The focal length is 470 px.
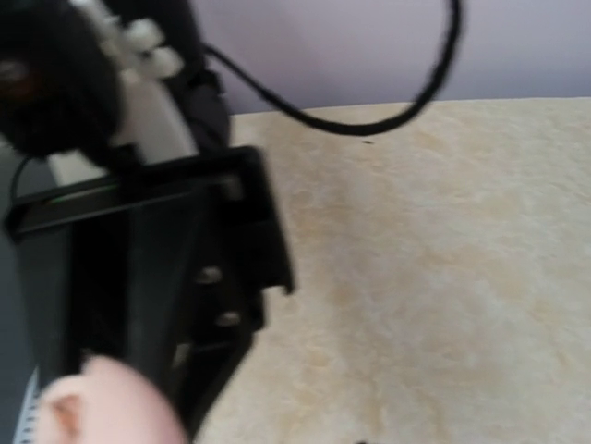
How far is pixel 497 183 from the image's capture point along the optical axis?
1.756 ft

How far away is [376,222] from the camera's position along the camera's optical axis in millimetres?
508

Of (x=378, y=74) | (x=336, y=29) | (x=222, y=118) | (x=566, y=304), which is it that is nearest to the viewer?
(x=222, y=118)

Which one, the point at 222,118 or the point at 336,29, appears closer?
the point at 222,118

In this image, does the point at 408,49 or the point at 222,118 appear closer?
the point at 222,118

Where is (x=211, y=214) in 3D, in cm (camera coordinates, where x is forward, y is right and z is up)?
(14.3, -2.4, 0.2)

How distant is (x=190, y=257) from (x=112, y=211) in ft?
0.107

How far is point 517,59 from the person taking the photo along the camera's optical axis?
66.8cm

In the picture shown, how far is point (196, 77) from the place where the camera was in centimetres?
21.3

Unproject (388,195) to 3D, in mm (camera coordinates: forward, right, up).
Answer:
(535, 112, 31)

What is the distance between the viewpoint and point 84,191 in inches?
6.11

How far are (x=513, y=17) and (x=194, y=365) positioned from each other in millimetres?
680

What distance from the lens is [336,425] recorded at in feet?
1.191

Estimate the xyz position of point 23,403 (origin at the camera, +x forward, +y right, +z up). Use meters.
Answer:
(0.387, -0.248, -0.168)

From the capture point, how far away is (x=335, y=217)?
20.38 inches

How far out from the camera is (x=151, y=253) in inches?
5.04

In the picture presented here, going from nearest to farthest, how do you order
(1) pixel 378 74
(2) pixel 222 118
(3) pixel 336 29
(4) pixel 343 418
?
1. (2) pixel 222 118
2. (4) pixel 343 418
3. (3) pixel 336 29
4. (1) pixel 378 74

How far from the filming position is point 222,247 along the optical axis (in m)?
0.146

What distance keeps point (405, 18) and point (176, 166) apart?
570 mm

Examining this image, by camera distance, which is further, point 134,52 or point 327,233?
point 327,233

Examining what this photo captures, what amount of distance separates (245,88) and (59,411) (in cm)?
63.6

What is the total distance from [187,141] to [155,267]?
0.057m

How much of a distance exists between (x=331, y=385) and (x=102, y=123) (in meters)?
0.327
